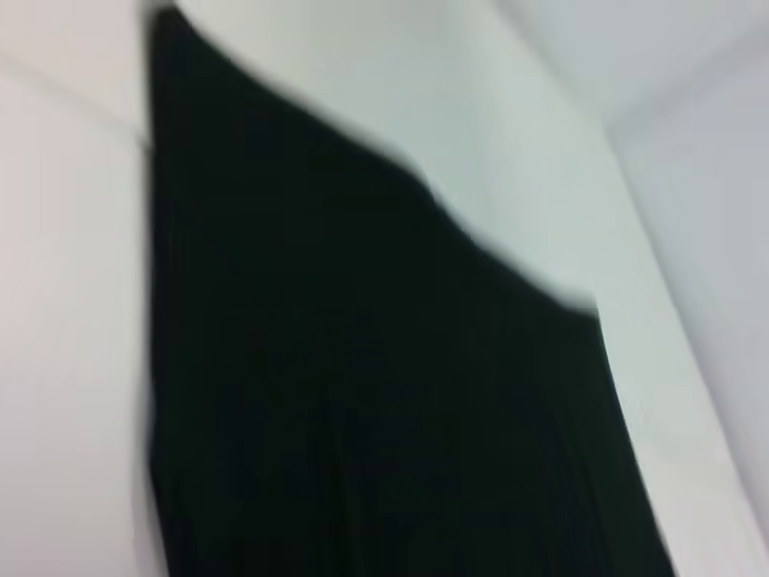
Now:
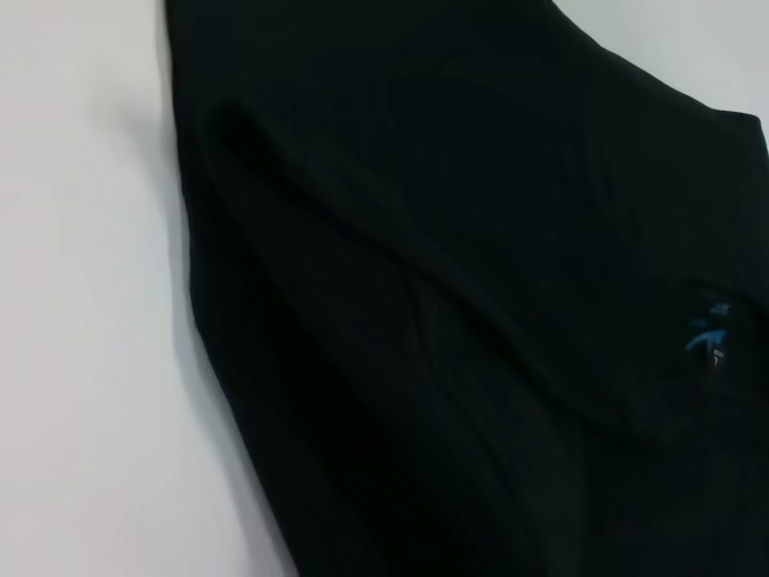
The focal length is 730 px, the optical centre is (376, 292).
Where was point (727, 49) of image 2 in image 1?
[581, 250]
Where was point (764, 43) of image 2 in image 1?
[614, 243]
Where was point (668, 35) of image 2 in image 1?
[534, 238]
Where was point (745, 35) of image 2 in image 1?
[598, 236]
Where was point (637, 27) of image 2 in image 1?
[509, 231]
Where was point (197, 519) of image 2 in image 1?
out of view
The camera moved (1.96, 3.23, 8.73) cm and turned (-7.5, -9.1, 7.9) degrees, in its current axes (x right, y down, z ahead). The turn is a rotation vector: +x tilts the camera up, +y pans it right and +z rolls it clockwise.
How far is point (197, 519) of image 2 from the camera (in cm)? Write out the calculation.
Match in image 1: out of view, so can't triangulate
Estimated depth: about 18.3 cm
